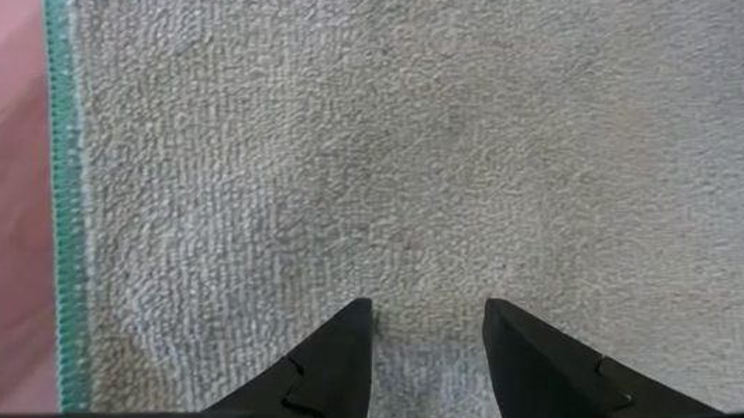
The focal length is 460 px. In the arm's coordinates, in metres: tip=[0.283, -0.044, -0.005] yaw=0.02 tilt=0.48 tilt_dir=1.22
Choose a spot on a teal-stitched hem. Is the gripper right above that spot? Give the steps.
Teal-stitched hem: at (72, 338)
Going straight down, the gripper lands at: (424, 318)
Error right in the image ≈ -0.084 m
Error up in the image ≈ -0.004 m
Image right, in the arm's axes = (cos(yaw), sin(yaw)) = (cos(0.02), sin(0.02)) = (1.000, 0.020)
Image up, in the arm's axes = (-sin(yaw), cos(yaw)) = (-0.020, 1.000)
Move = error right × image right + error up × image up = -0.084 × (1.000, 0.020) + (-0.004) × (-0.020, 1.000) = (-0.084, -0.006) m
Goal = tip + move = (0.283, -0.044) + (-0.084, -0.006) = (0.199, -0.050) m
Length of the move = √((-0.084)² + (-0.006)²) = 0.084 m
Lined up (within 0.02 m)? 0.084 ≥ 0.02, so no
